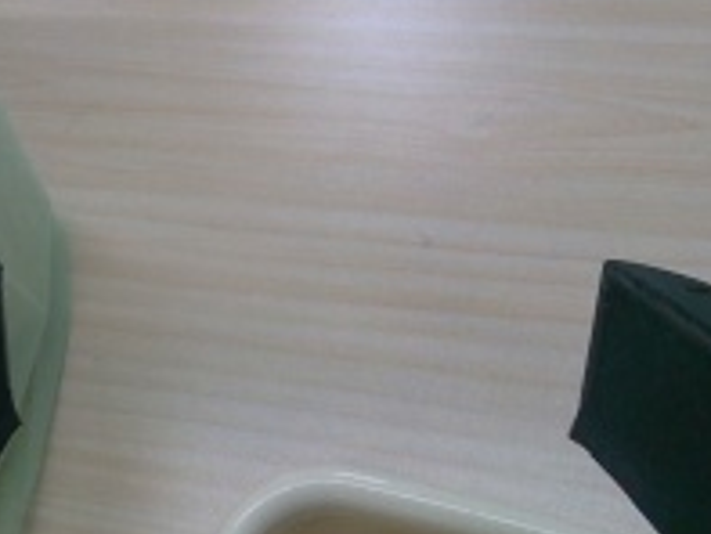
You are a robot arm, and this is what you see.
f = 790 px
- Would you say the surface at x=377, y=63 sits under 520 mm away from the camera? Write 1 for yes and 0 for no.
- 1
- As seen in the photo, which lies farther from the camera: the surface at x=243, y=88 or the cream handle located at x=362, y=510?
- Probably the surface at x=243, y=88.
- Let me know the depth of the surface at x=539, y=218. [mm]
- Estimated at 242 mm.
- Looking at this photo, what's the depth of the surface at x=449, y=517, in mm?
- Its depth is about 191 mm.
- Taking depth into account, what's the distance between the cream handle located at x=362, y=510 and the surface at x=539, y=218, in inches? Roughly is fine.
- approx 4 in
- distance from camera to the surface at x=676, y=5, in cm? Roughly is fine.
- About 29 cm.
